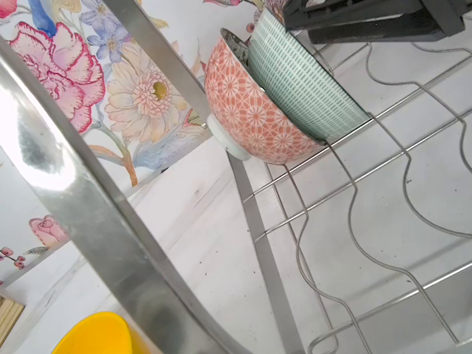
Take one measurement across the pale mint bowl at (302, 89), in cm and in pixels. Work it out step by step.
Real size ~ 9.3 cm
Opposite edges: (252, 35), (344, 134)
Apparent size = sqrt((344 - 252)**2 + (134 - 35)**2) = 135 px
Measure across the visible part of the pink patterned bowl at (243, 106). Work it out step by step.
Real size ~ 9.2 cm
Opposite edges: (210, 55), (290, 161)
Apparent size = sqrt((290 - 210)**2 + (161 - 55)**2) = 133 px
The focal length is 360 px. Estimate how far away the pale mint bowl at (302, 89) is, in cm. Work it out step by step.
Distance from the camera = focal length * real size / apparent size = 360 * 9.3 / 135 = 24.8 cm
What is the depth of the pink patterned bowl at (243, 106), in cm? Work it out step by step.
Distance from the camera = focal length * real size / apparent size = 360 * 9.2 / 133 = 24.9 cm
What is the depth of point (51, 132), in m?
0.108
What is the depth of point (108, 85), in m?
0.456
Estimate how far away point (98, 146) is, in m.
0.499
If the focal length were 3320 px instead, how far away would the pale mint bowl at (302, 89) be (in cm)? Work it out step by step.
Distance from the camera = focal length * real size / apparent size = 3320 * 9.3 / 135 = 228.7 cm
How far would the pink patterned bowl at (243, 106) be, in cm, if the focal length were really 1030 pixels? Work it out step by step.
Distance from the camera = focal length * real size / apparent size = 1030 * 9.2 / 133 = 71.2 cm
